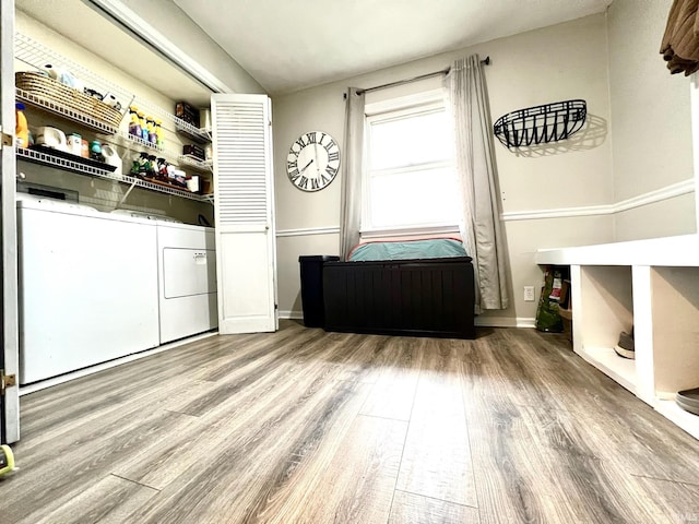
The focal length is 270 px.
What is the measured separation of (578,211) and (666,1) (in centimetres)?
113

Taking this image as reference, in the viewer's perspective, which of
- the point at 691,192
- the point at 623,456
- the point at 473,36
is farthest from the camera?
the point at 473,36

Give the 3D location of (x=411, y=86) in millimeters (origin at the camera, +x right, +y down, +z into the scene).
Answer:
(541, -1538, 2383)

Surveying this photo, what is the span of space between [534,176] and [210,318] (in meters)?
2.76

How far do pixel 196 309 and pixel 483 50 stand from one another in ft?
9.94

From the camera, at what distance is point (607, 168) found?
1945 mm

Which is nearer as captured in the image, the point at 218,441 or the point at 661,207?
the point at 218,441

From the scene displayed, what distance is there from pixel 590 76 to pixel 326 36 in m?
1.98

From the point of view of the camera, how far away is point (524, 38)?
6.86 ft

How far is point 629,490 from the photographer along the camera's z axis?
0.56 meters

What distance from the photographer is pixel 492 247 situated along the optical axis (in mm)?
2062

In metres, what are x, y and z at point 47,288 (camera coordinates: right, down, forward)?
(-1.37, 0.12, 1.23)

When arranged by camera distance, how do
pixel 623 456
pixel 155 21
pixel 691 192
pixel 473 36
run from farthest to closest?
pixel 473 36
pixel 155 21
pixel 691 192
pixel 623 456

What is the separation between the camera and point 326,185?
262 centimetres

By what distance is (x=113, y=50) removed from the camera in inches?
70.2

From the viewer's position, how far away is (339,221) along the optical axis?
8.54 ft

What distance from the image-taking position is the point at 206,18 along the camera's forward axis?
1.94 m

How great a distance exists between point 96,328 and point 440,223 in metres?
2.37

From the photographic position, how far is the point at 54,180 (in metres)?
1.57

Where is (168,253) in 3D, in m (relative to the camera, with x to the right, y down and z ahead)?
(-1.22, -0.06, 1.83)

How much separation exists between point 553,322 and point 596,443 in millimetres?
1391

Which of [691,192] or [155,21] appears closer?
[691,192]

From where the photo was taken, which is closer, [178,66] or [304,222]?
[178,66]
